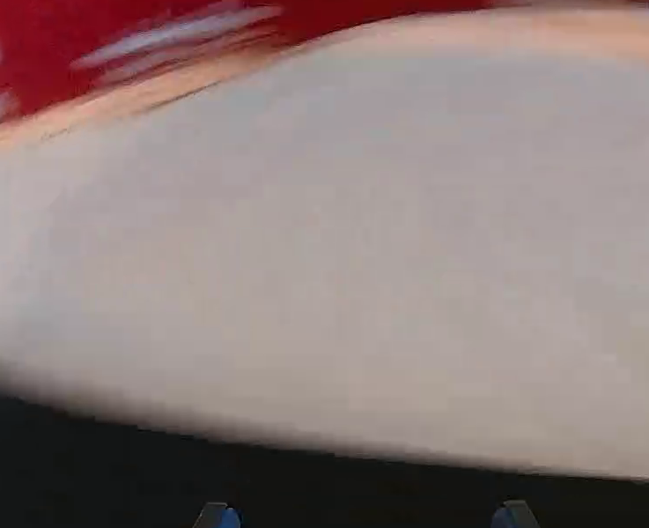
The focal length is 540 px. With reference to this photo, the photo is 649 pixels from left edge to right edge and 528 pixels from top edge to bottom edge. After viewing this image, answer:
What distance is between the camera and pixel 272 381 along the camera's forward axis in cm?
25.3

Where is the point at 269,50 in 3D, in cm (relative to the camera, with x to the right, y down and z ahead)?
(-4.8, -18.1, 43.1)

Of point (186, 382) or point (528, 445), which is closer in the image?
point (528, 445)

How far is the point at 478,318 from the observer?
235 mm

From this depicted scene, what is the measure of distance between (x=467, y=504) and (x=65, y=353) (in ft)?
0.88

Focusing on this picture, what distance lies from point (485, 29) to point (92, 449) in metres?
0.37

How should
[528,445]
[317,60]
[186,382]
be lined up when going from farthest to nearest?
[317,60]
[186,382]
[528,445]

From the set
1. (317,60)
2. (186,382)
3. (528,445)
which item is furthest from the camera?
(317,60)

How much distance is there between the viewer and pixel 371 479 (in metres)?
0.19

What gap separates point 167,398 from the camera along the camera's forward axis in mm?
269

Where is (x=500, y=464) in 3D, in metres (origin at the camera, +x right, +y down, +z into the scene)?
(0.067, 0.075, 0.188)

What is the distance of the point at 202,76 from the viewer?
457mm

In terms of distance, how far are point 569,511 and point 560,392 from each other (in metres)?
0.05

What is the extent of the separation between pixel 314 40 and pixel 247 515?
0.36 metres

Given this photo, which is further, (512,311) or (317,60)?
(317,60)

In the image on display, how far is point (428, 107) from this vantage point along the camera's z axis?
34.0 centimetres

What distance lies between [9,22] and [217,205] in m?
0.35

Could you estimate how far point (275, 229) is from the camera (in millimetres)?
318

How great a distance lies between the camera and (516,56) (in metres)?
0.34

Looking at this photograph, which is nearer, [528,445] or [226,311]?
[528,445]

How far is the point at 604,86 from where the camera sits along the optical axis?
309 millimetres

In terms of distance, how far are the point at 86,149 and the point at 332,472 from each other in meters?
0.41

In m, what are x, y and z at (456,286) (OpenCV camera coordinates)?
(0.062, 0.010, 0.250)
